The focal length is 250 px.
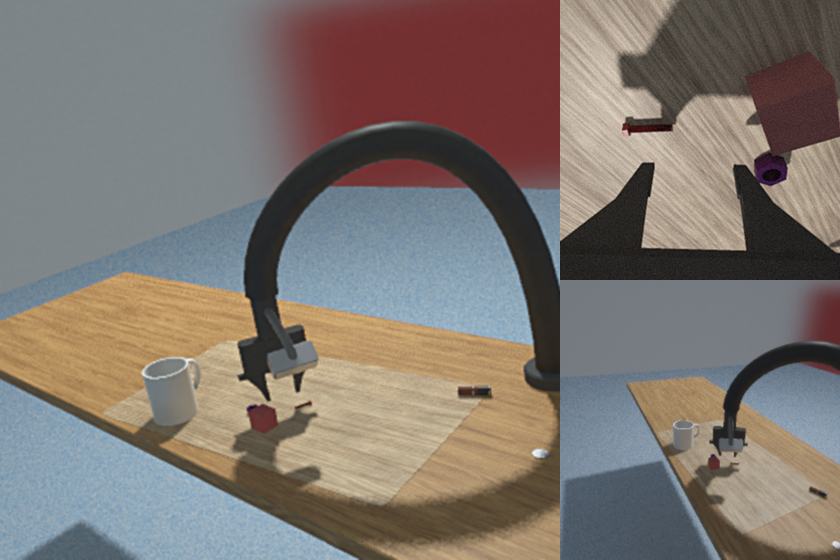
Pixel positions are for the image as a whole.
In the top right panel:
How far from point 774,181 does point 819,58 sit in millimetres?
80

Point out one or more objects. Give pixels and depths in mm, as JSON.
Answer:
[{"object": "nut", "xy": [770, 174], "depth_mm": 175}, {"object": "bolt", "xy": [644, 128], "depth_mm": 147}, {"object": "block", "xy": [795, 103], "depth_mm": 107}]

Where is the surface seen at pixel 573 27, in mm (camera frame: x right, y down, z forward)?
(-59, -53, 116)

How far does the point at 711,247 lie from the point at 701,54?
191mm

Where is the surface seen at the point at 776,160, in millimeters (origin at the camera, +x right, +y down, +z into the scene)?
(48, 13, 163)

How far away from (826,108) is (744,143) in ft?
0.20

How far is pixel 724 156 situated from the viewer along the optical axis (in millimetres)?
169

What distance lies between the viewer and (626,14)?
11.3 cm

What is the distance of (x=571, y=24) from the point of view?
115 mm

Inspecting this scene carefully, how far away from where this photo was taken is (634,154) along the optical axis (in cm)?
16.8

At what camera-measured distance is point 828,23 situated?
117 mm

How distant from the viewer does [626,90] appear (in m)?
0.14

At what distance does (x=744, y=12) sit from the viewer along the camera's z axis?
0.11 m

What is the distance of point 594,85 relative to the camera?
0.14 m

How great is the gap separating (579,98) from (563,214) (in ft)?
0.41
